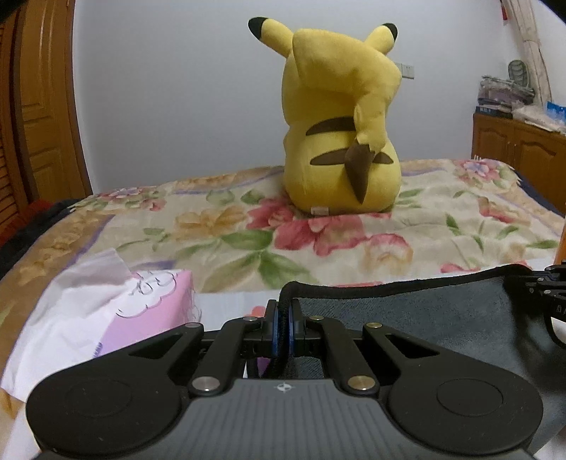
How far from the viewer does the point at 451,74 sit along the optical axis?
3.883ft

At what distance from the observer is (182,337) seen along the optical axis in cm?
8.3

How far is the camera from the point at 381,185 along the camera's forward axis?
438mm

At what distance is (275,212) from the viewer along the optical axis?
50.6cm

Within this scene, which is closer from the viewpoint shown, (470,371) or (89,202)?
(470,371)

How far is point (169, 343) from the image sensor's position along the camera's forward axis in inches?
3.22

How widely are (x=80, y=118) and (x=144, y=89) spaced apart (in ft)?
1.68

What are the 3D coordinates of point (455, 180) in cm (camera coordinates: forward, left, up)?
(62.6, -48.5, 18.3)

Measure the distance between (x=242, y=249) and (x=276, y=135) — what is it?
3.803 feet

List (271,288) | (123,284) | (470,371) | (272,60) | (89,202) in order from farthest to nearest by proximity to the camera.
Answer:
(272,60)
(89,202)
(271,288)
(123,284)
(470,371)

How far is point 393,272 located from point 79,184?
1.74 meters

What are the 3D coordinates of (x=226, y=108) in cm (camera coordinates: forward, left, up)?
(127.9, 32.7, 74.7)

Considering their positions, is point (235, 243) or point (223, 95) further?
point (223, 95)

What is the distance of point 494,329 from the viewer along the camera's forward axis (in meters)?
0.18

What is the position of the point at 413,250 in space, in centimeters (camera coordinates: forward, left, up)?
(36.6, -19.3, -0.8)

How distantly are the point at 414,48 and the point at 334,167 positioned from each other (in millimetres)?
1450

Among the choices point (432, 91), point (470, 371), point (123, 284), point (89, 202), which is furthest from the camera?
point (432, 91)

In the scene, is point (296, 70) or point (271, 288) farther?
point (296, 70)

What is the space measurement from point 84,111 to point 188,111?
756 mm

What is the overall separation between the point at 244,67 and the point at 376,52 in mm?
1101

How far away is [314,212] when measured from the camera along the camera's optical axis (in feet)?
1.56

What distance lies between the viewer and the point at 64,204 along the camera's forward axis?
0.54 metres

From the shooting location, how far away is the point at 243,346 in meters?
0.09
